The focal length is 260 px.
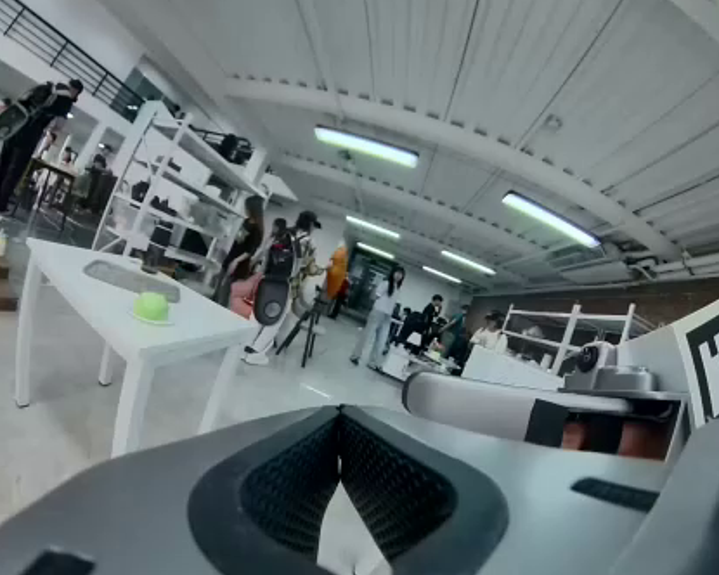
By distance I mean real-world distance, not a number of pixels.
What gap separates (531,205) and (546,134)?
715 mm

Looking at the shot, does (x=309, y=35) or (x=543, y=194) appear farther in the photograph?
(x=543, y=194)

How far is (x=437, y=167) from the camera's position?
309.0cm

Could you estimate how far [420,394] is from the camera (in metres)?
0.126

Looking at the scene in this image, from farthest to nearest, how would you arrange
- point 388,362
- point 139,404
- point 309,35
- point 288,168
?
point 288,168, point 388,362, point 309,35, point 139,404

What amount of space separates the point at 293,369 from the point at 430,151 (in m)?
2.940

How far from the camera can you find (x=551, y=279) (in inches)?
185.53

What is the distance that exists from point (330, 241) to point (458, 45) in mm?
4378

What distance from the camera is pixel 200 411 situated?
1.417m

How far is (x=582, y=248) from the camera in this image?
2.991 metres

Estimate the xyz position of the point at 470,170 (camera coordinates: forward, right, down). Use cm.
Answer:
(286.1, 134.3, -138.2)

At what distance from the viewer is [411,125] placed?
225.5 centimetres

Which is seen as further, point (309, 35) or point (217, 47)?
point (217, 47)

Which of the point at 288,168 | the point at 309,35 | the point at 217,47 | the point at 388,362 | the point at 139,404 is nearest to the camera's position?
the point at 139,404

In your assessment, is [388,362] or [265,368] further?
[388,362]

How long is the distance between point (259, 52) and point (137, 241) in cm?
225.7

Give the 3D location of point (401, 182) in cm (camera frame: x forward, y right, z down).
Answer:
(393.4, 67.1, -164.8)

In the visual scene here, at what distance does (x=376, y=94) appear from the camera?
2.191 m

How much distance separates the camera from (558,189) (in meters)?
2.124

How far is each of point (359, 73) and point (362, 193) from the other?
103.81 inches

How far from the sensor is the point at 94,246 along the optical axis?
74.51 inches

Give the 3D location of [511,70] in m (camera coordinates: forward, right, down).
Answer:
(1.388, 1.116, -1.517)

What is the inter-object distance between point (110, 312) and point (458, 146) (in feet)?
9.038
